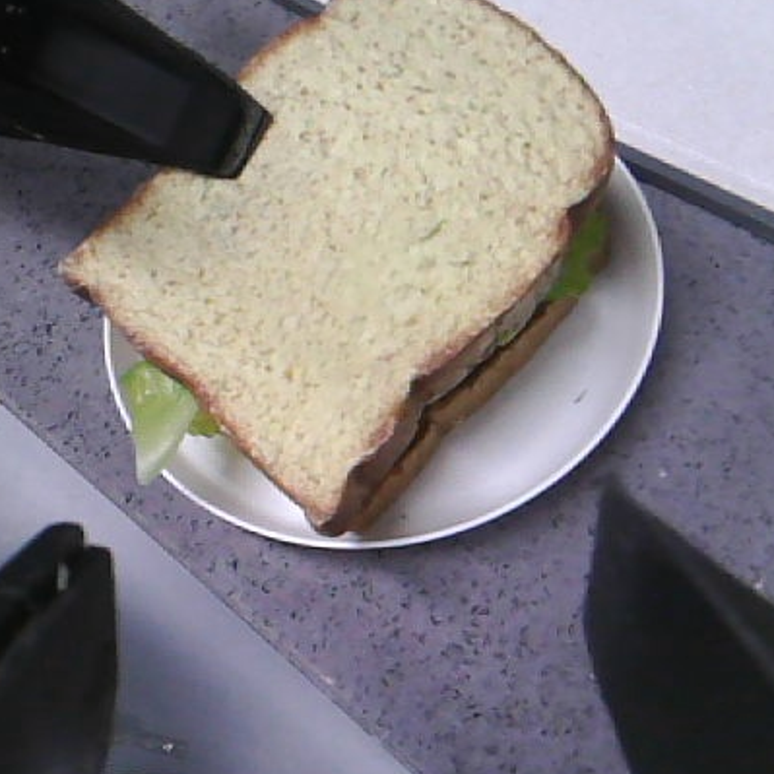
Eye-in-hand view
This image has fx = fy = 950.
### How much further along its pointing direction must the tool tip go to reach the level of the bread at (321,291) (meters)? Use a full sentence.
The bread at (321,291) lies ahead of the gripper tips, along the gripper axis, by 0.146 m.

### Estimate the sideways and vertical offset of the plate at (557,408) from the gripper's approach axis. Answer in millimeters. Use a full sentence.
To line the gripper up with the plate at (557,408) in its own frame, it should move 67 mm right and 56 mm down.

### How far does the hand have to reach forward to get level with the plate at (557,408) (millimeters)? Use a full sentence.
Projected onto the approach axis, the distance from the fingertips to the plate at (557,408) comes to 167 mm.

